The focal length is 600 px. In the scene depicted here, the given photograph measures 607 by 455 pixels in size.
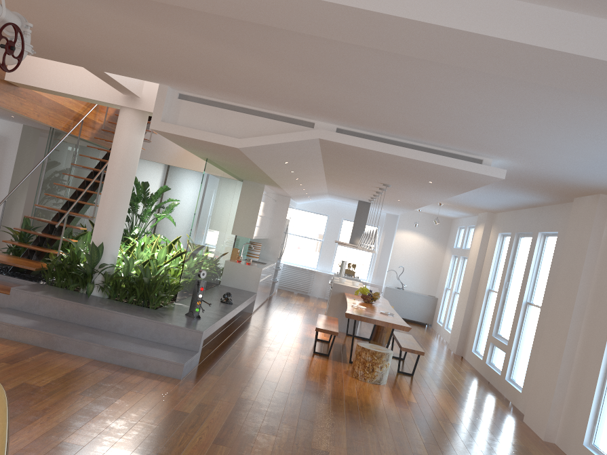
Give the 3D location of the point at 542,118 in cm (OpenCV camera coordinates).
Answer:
(158, -72, 395)

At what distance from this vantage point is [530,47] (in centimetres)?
260

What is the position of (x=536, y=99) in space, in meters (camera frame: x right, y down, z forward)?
(1.39, -0.76, 3.57)

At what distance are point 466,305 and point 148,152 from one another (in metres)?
6.57

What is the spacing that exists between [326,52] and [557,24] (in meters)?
1.43

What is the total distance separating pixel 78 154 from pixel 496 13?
27.3ft

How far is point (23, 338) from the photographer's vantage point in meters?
5.78

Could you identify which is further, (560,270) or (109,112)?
(109,112)

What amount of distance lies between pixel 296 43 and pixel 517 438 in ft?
15.8

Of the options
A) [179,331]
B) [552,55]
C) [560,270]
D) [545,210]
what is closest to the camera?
[552,55]

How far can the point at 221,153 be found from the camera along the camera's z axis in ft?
22.0

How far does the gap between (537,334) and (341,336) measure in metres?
3.59

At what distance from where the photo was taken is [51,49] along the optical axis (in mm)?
5371

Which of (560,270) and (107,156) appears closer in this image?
(560,270)

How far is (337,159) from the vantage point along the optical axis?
22.8 feet

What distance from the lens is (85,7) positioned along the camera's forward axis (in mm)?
3852

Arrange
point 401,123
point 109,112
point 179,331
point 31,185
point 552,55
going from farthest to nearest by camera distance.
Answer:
1. point 31,185
2. point 109,112
3. point 179,331
4. point 401,123
5. point 552,55

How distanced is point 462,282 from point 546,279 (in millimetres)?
4423

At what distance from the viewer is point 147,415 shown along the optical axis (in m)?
4.59

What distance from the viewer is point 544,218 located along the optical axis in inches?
325

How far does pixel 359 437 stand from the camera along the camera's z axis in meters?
5.15

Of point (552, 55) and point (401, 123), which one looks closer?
point (552, 55)

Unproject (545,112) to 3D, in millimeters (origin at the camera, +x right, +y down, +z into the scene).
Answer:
(1542, -729, 3812)
